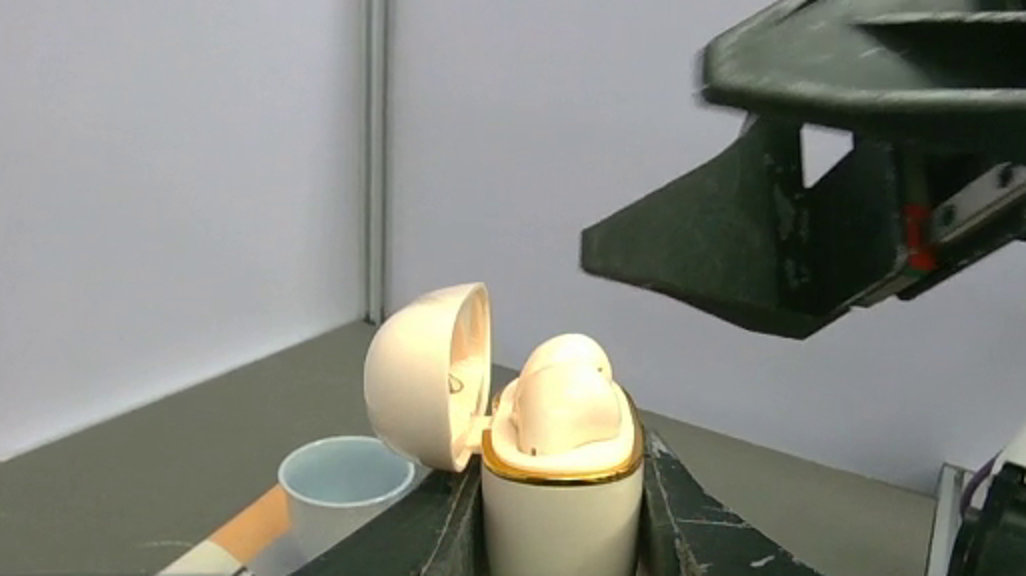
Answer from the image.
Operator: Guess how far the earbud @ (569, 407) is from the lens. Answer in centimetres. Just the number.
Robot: 10.0
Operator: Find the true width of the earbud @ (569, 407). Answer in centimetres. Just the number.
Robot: 1.4
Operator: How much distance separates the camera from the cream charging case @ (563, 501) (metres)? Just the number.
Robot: 0.099
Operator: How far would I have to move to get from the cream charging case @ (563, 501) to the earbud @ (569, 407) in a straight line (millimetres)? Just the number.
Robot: 12
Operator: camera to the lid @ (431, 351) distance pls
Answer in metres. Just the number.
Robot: 0.102
